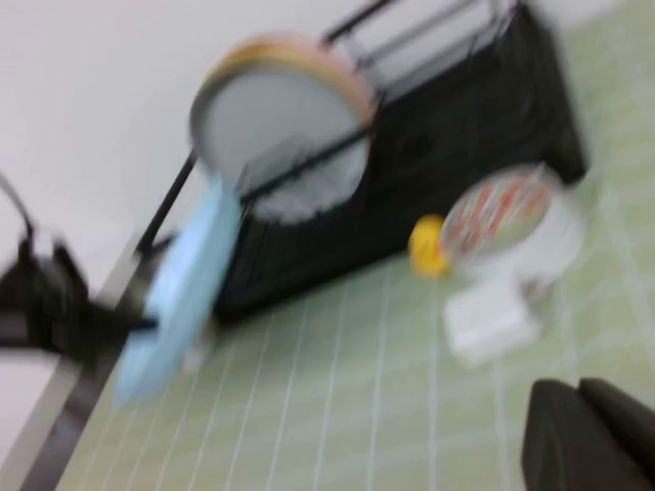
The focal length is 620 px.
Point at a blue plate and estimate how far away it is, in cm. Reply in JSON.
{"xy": [187, 283], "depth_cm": 49.8}
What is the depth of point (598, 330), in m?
0.366
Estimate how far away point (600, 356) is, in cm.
35.6
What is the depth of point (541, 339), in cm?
38.8
